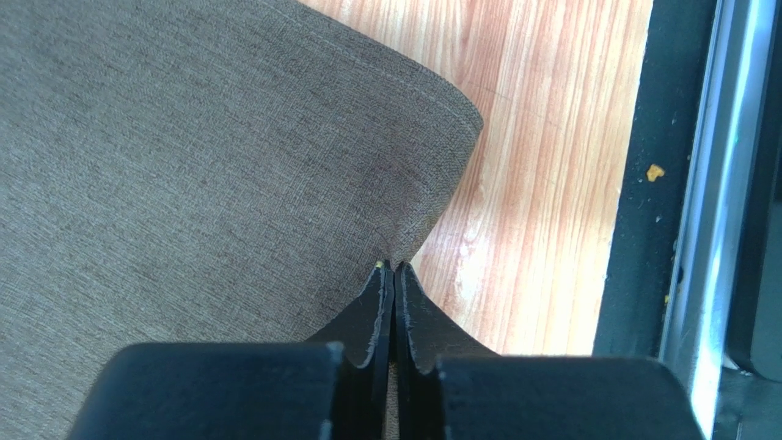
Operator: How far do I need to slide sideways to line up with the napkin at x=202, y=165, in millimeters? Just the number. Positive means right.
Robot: -75
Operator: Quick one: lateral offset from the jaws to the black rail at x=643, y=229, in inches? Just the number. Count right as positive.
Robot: 4.3
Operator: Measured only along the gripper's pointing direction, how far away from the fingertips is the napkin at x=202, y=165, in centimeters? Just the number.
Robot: 3.4
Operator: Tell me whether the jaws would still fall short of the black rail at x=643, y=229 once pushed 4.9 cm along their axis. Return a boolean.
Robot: false
